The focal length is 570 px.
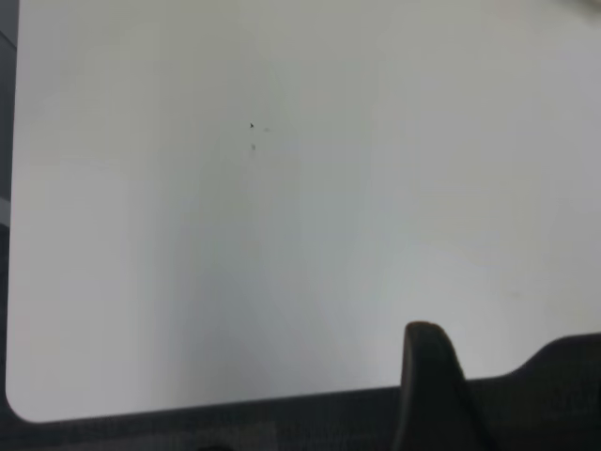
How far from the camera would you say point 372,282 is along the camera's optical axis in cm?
48.8

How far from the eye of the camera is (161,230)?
50.9 cm

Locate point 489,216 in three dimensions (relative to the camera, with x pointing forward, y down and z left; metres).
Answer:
(0.496, -0.014, -0.157)

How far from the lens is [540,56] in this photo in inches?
20.82

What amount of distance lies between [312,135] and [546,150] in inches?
8.09

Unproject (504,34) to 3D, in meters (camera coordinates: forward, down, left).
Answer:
(0.536, -0.183, -0.182)

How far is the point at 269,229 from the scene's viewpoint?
0.504 m

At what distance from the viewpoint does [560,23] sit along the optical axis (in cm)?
53.5

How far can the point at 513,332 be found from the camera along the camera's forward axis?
1.549ft

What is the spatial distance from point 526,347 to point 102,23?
1.596 feet

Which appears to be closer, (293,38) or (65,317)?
(65,317)

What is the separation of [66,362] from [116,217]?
0.129 metres

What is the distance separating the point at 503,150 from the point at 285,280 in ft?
0.731

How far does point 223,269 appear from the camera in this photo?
49.8 centimetres

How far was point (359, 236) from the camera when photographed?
0.498 m

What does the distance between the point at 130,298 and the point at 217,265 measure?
0.079m

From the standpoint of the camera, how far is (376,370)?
0.471 metres

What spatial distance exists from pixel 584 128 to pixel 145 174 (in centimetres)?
39.2

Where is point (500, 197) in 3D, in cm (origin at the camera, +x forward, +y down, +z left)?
(50.0, -3.0, -16.7)

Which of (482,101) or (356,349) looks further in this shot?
(482,101)
